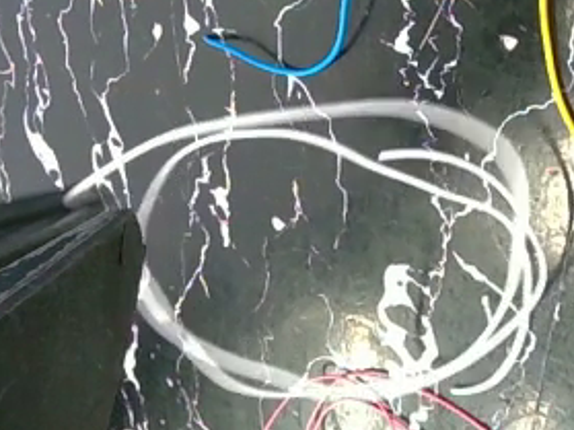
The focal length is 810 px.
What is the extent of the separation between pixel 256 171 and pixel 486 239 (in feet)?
0.33

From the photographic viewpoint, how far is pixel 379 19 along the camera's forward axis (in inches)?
9.72

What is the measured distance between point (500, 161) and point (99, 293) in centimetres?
14.2

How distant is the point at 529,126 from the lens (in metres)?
0.23

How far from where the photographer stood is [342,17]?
0.25 meters

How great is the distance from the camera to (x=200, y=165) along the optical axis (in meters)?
0.33

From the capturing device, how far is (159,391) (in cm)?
41.9

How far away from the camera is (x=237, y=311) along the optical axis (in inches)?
13.84

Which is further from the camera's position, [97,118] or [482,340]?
[97,118]

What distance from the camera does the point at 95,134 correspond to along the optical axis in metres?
0.38

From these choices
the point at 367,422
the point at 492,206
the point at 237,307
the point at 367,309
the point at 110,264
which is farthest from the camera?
the point at 237,307

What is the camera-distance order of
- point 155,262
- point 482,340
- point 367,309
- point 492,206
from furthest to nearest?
point 155,262 > point 367,309 > point 482,340 > point 492,206

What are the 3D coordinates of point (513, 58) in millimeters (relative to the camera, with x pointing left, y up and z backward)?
(-64, 44, -220)

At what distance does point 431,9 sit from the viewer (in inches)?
9.17

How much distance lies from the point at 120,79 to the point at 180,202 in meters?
0.06

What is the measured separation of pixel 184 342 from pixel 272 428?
58mm

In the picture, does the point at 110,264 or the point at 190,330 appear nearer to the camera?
the point at 110,264

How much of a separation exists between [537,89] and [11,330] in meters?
0.16

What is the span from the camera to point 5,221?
0.22 m

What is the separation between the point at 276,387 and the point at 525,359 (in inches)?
5.00

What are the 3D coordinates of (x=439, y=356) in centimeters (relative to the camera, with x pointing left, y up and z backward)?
(-5.3, -4.9, -28.2)

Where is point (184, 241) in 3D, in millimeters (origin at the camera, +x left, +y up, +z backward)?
(44, -11, -359)

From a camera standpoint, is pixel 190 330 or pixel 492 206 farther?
pixel 190 330
